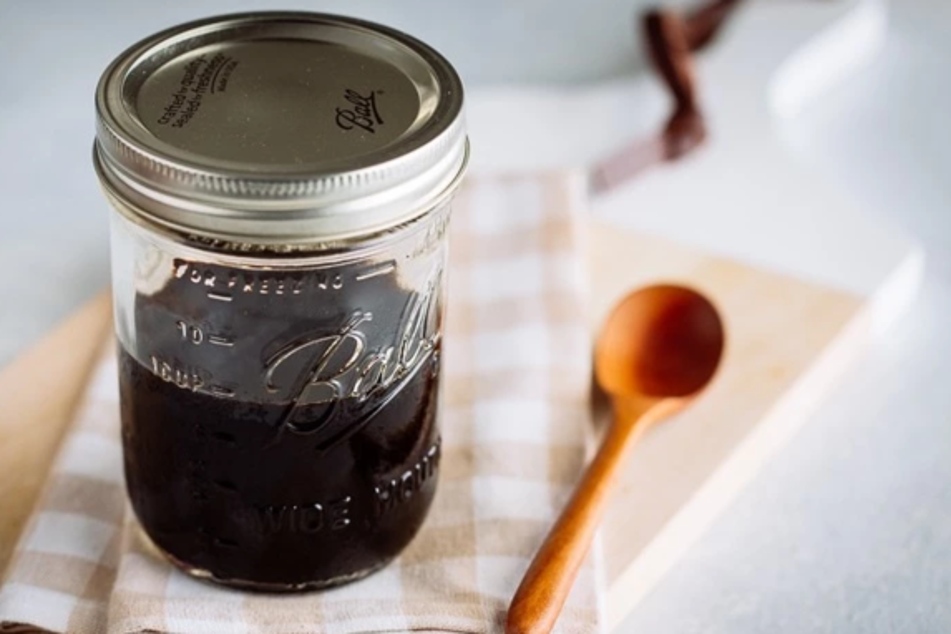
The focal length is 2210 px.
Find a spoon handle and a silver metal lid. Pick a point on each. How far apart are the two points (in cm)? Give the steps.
Spoon handle: pixel (570, 536), depth ≈ 58.0 cm
Silver metal lid: pixel (281, 128), depth ≈ 53.5 cm
Difference across the image ≈ 12.6 cm
Depth difference = 58.0 − 53.5 = 4.5 cm
Straight-line distance = √(difference across the image² + depth difference²) = √(12.6² + 4.5²) = 13.4 cm
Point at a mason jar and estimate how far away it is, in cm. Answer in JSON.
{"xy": [279, 291], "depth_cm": 52.9}
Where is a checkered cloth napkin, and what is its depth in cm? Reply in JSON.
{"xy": [453, 543], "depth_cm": 60.4}
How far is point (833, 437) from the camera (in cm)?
69.6
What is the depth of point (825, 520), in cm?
65.8
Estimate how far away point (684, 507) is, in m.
0.628
